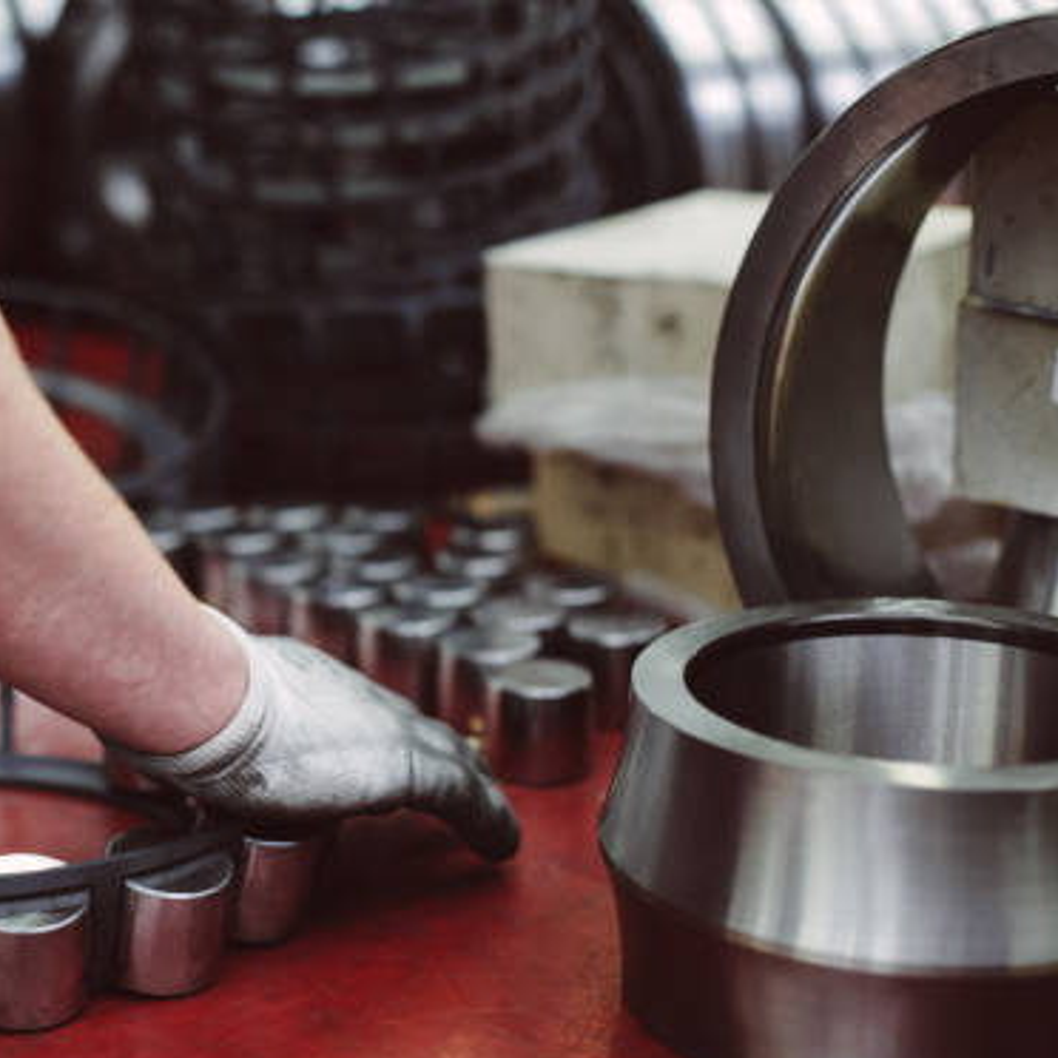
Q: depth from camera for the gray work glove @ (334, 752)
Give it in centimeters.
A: I'd estimate 128.5 centimeters.
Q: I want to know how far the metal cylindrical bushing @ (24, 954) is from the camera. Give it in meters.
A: Approximately 1.239 meters.
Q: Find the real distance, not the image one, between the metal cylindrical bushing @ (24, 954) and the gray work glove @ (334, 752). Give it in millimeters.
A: About 161 millimeters.
